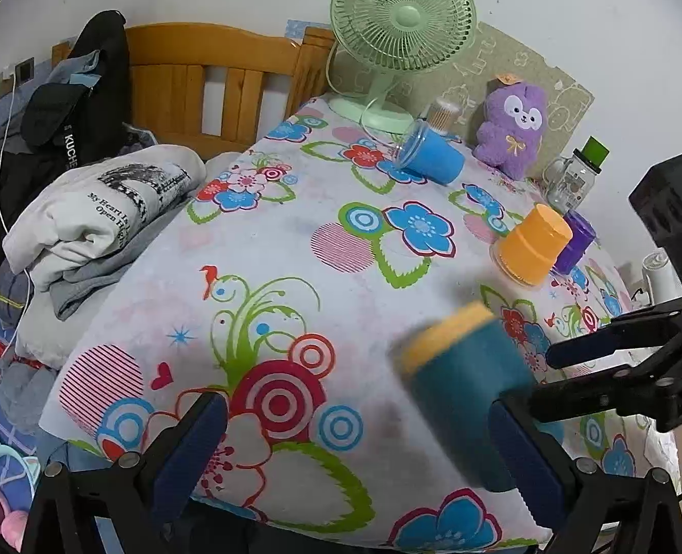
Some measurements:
[request] Would the cup at pixel (465, 382) be more than 40 cm from the camera in this shot?
[reply] nope
[request] Please report the distance between the lens and the spot at (188, 230). Answer in centimeters. Use a full sentence.
[reply] The depth of the spot at (188, 230) is 23.7 cm.
[request] How far apart, point to point, are the cup at pixel (465, 382) and the spot at (188, 230)? Answer in centimeters. Use a full sentence.
[reply] The segment joining the cup at pixel (465, 382) and the spot at (188, 230) has a length of 23.2 cm.
[request] Guess how far the spot at (240, 302) is from the lens. Answer in centimeters. Use a full sentence.
[reply] From the viewpoint of this photo, the spot at (240, 302) is 20.6 cm away.
[request] Please give distance of the spot at (253, 110) from the spot at (180, 94). Answer in centimeters. Use a full sentence.
[reply] The estimated distance from the spot at (180, 94) to the spot at (253, 110) is 21.8 cm.
[request] Let me know the depth of the spot at (387, 501). Answer in centimeters. Use a full sentence.
[reply] From the viewpoint of this photo, the spot at (387, 501) is 14.0 cm away.
[request] Of the two, the spot at (227, 401) and the spot at (180, 94), which one is farther back? Use a full sentence.
[reply] Between the spot at (227, 401) and the spot at (180, 94), the object deeper in the scene is the spot at (180, 94).
